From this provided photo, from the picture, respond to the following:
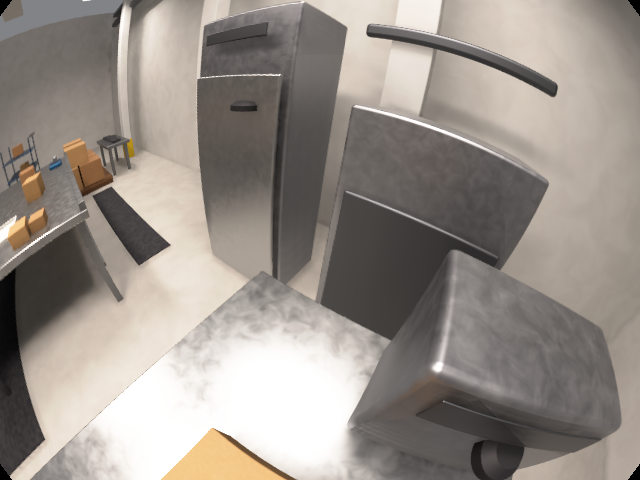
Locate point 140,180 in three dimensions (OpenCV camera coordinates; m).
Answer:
(-3.019, -1.001, 3.068)

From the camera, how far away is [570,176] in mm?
1067

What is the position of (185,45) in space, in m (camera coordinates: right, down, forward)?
(-2.054, -2.970, 2.295)

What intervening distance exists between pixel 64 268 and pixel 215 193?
6.800ft

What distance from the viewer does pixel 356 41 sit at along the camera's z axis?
4.883 ft

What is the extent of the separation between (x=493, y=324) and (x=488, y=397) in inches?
4.68

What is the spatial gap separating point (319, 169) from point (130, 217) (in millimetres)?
2439

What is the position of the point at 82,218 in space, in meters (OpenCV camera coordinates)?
(-1.465, -0.133, 0.917)

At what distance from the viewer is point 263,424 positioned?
1.538 feet

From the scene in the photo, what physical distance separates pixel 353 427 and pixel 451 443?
24.7 cm

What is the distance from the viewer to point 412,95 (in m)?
1.136

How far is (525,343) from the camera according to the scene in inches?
9.53

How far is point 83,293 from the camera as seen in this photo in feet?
4.300

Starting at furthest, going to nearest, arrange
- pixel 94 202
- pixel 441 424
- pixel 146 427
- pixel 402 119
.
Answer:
1. pixel 94 202
2. pixel 402 119
3. pixel 146 427
4. pixel 441 424

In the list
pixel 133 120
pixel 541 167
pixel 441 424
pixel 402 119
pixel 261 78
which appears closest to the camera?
pixel 441 424

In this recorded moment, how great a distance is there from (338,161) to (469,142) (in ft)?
5.131

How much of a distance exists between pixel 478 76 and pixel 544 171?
2.977 ft

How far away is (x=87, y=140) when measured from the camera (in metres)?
4.395

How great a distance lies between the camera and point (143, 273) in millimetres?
1676

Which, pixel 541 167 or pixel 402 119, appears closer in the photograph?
pixel 402 119

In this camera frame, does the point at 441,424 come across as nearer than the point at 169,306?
Yes

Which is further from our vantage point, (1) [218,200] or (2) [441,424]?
(1) [218,200]

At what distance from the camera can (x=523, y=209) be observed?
2.280ft
